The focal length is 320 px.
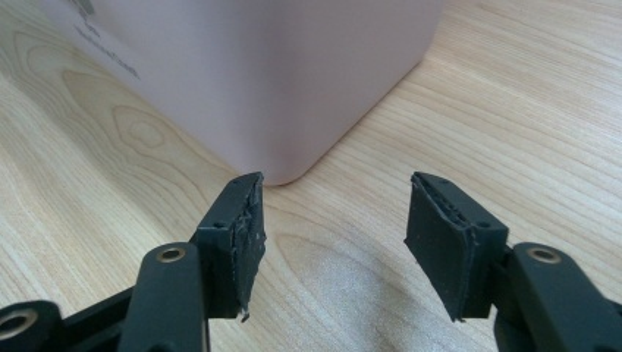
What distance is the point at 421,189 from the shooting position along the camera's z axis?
0.302ft

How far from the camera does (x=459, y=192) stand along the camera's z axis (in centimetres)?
8.5

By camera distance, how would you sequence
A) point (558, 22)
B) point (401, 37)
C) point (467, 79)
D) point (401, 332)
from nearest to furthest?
point (401, 332), point (401, 37), point (467, 79), point (558, 22)

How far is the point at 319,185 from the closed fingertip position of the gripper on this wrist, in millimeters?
38

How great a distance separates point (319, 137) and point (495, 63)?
0.130 m

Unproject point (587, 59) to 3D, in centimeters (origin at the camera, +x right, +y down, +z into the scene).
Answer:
(16.7, -7.0, 19.0)

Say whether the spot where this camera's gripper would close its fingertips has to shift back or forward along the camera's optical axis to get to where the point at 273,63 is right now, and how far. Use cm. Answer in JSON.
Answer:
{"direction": "back", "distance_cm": 3.2}

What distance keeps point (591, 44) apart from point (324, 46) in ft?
0.681

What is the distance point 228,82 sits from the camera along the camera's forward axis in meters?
0.104

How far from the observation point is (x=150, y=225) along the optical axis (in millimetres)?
141

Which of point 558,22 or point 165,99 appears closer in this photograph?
point 165,99

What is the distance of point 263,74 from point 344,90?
0.042m

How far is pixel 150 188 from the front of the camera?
152 mm

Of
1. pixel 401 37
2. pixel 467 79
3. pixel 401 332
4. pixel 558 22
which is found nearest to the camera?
pixel 401 332

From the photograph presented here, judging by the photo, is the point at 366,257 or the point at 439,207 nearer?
the point at 439,207

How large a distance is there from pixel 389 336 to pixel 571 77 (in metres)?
0.182

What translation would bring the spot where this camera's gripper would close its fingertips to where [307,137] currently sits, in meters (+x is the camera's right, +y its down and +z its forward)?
(-0.010, -0.022, 0.020)

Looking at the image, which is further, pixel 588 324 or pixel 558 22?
pixel 558 22

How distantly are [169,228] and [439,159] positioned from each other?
129 millimetres

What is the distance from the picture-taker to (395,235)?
0.135 meters

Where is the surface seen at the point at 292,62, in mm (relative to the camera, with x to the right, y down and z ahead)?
(-5, -30, 84)

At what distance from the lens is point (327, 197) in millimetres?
146

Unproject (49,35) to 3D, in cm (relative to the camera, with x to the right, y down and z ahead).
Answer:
(-18.6, -9.9, 22.5)

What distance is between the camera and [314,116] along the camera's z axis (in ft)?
0.420

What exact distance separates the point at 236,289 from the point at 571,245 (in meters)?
0.136

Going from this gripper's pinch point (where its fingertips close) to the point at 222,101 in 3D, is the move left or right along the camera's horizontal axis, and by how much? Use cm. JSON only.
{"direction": "left", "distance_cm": 4.0}

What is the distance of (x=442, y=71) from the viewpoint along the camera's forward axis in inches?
7.48
